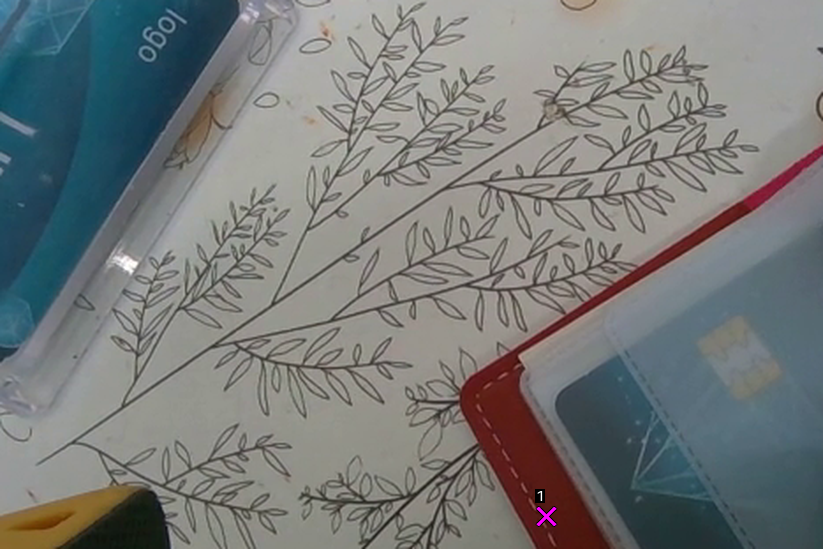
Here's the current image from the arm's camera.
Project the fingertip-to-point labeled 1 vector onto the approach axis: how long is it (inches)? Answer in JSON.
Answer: {"answer_in": 0.6}
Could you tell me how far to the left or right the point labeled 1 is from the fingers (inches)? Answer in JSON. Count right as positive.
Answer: {"right_in": 0.3}
